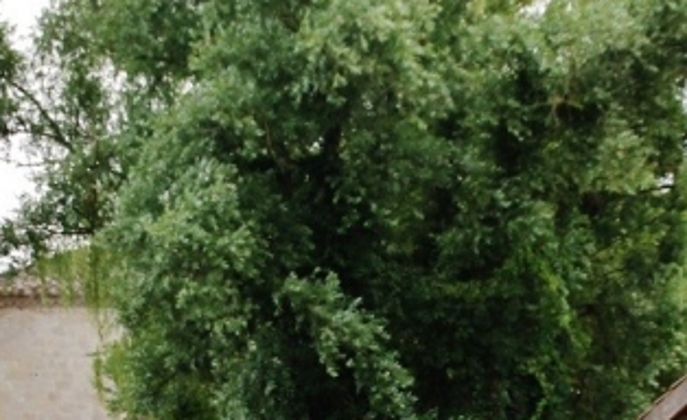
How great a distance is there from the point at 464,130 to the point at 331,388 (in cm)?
369

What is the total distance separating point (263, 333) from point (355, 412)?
1784mm

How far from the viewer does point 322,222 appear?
23193mm

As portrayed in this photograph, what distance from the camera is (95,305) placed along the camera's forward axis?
27.6 meters

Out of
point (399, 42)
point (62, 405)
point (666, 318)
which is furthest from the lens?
point (62, 405)

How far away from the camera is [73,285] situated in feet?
92.1

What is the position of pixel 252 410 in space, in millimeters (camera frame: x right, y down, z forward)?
(-1151, 2534, 23318)

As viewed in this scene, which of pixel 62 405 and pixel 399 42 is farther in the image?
pixel 62 405

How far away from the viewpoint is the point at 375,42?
2097 centimetres

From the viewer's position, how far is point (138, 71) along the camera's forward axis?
81.4 ft

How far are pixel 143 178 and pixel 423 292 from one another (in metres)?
3.78

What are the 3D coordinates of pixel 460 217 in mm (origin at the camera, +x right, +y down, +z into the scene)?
(1470, 96, 23170)

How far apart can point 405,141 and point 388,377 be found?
2870 mm

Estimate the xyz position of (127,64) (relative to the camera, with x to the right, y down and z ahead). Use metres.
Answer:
(-2.86, -1.92, 24.76)

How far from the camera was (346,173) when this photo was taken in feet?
74.3

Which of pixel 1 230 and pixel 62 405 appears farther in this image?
pixel 62 405

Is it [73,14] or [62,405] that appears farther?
[62,405]

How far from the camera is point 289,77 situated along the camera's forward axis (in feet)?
71.4

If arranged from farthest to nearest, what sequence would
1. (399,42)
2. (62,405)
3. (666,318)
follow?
(62,405)
(666,318)
(399,42)

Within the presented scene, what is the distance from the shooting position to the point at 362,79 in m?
21.4

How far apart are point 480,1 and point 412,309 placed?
4385 mm

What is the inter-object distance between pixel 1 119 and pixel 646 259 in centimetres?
988

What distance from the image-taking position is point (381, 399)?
22229mm
